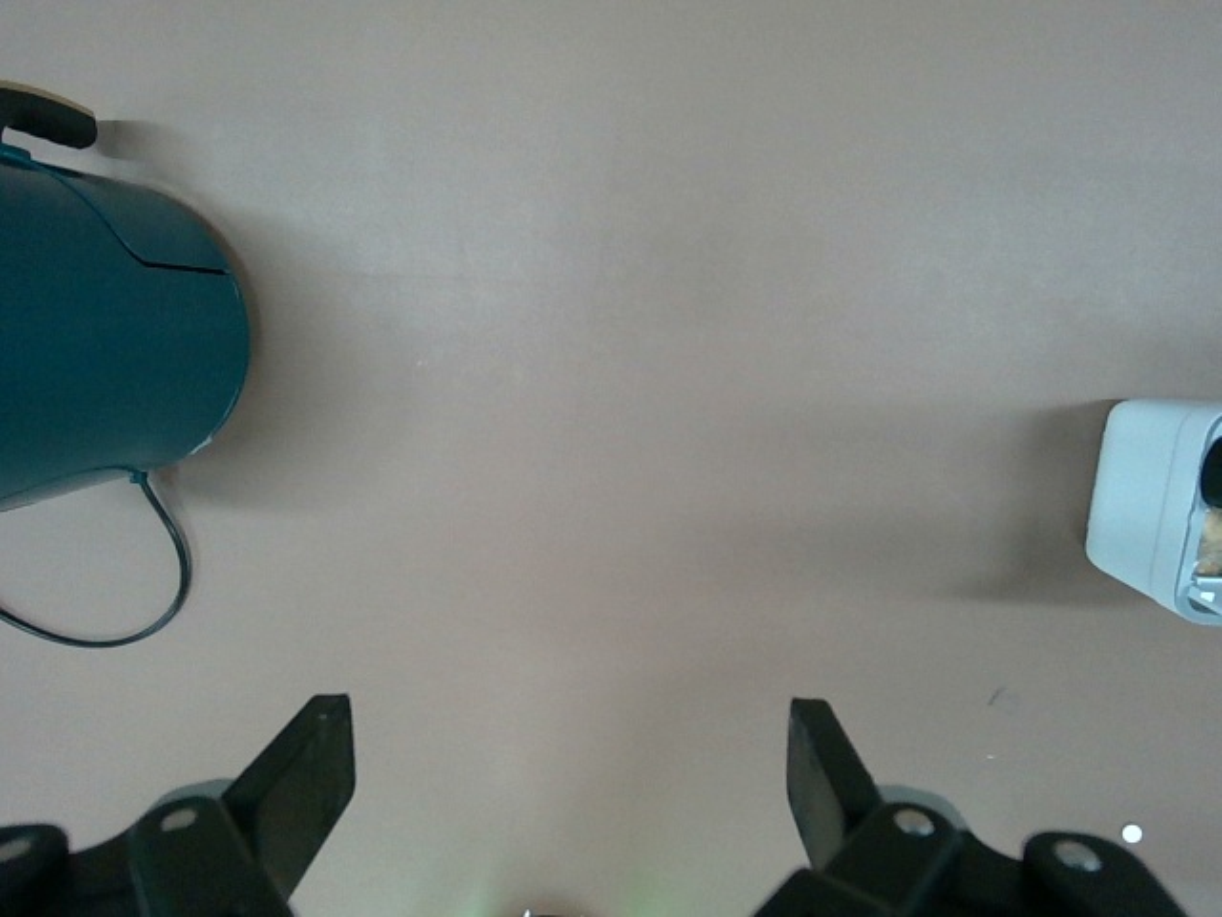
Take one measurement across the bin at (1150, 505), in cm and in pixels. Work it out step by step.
Real size ~ 14.7 cm
Edges: (1153, 400), (1153, 600)
Size in the image = 600 - 400 = 200 px
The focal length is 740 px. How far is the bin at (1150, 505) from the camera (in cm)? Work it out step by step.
Distance = focal length * real size / size in the image = 740 * 14.7 / 200 = 54.4 cm
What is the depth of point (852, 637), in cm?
63.9
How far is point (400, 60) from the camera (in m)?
0.562
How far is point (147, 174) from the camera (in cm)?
58.4
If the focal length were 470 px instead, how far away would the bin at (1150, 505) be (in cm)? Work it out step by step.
Distance = focal length * real size / size in the image = 470 * 14.7 / 200 = 34.5 cm
